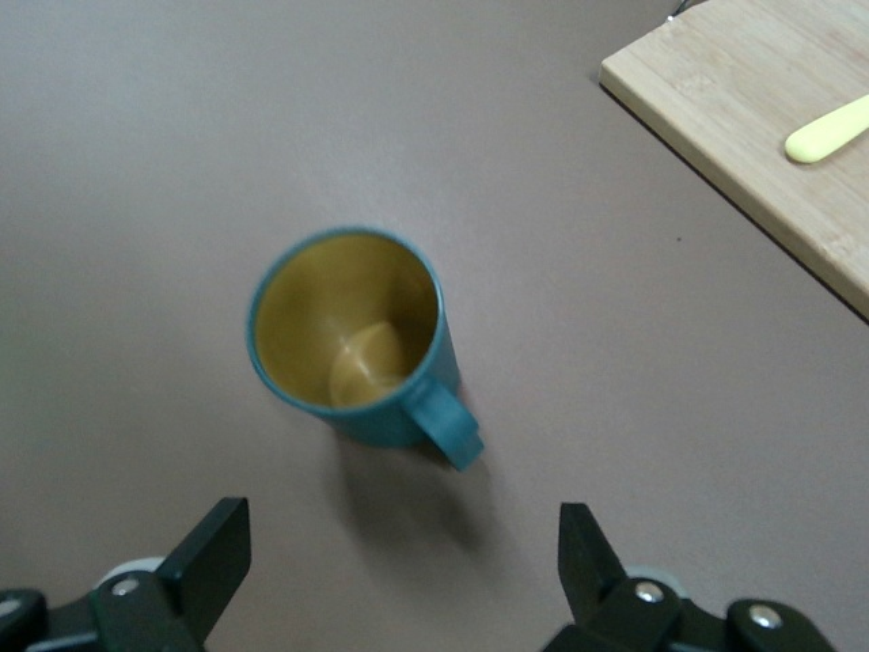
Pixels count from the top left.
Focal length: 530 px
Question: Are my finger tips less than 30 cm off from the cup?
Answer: Yes

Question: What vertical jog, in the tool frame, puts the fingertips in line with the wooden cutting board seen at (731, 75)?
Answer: 20.9 cm up

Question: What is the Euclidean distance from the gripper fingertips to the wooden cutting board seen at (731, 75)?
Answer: About 34.1 cm

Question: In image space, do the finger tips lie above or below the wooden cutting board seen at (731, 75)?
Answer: Below

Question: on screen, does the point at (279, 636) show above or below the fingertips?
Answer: Below

